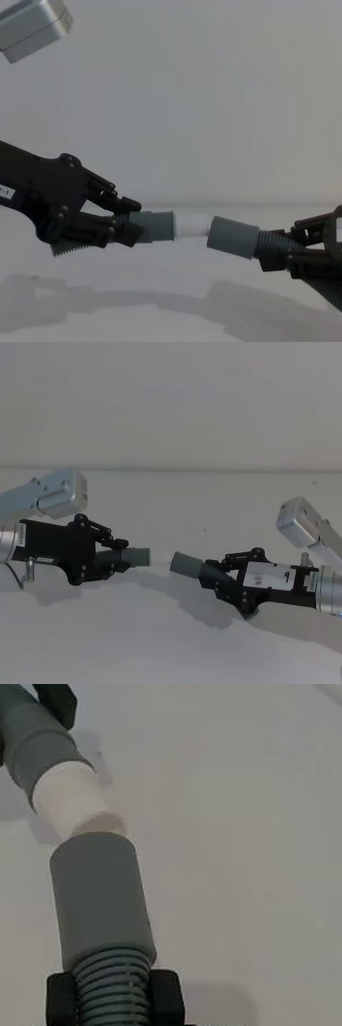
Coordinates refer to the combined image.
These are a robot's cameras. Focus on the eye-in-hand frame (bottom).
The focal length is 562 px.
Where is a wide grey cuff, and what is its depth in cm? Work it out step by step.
Location: (103, 897)
Edges: (57, 907), (143, 895)
Size in pixels = √((143 − 57)² + (907 − 895)²) = 87 px
Real size ≈ 2.7 cm
Distance from the camera = focal length × real size / size in pixels = 562 × 2.7 / 87 = 17.4 cm
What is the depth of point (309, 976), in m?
0.284
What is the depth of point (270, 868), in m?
0.329
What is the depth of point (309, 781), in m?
0.378
